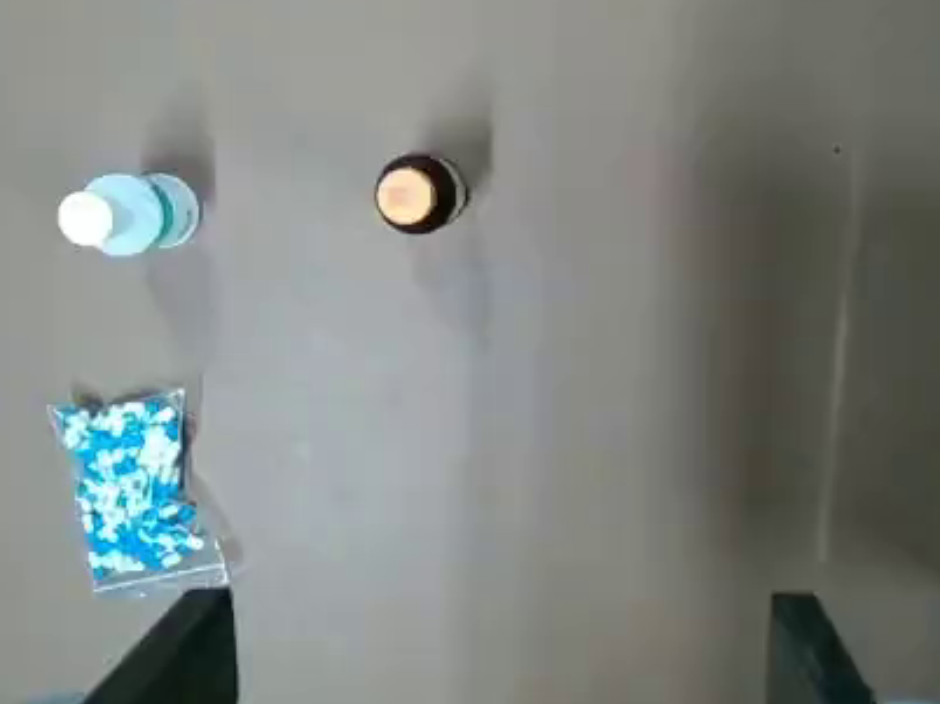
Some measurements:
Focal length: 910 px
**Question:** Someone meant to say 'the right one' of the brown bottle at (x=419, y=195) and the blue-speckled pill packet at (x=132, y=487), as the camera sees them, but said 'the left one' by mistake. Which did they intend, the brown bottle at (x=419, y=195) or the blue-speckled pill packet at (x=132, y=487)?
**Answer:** the brown bottle

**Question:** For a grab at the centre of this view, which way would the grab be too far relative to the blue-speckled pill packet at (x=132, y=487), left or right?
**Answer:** right

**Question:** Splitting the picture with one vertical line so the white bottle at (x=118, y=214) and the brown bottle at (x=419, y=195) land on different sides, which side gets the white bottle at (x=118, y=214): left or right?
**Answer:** left

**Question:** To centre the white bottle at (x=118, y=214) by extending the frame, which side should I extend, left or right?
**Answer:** left

